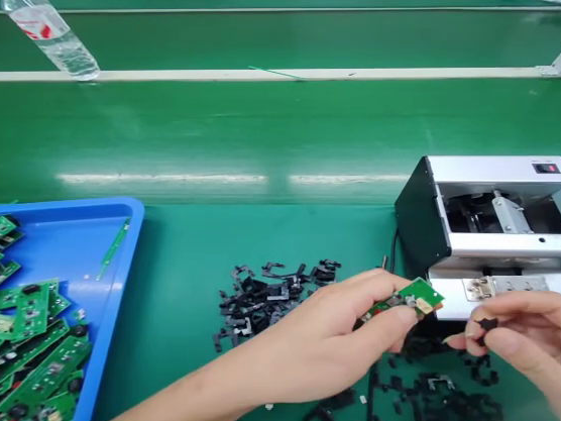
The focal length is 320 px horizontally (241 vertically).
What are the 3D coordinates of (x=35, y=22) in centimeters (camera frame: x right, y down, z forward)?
(-42.1, -43.2, 56.0)

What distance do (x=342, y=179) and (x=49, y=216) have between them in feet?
1.322

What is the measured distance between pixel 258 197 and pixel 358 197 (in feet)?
0.467

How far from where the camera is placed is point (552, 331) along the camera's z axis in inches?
7.88

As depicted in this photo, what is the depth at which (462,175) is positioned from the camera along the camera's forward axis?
0.263 m

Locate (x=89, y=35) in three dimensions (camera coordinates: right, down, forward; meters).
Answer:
(-0.794, -0.970, 1.340)

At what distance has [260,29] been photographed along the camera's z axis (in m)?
1.150

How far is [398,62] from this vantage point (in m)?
1.143

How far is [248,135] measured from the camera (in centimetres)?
54.3

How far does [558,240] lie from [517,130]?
398mm

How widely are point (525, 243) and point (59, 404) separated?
0.445m

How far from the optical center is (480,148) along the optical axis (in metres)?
0.478

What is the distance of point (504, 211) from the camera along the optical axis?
10.19 inches

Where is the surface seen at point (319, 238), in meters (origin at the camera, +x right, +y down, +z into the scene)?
(0.051, 0.046, 0.404)

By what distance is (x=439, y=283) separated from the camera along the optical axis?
28.2 cm

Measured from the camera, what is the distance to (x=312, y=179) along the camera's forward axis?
466mm

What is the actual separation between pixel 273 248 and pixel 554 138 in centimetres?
52.2
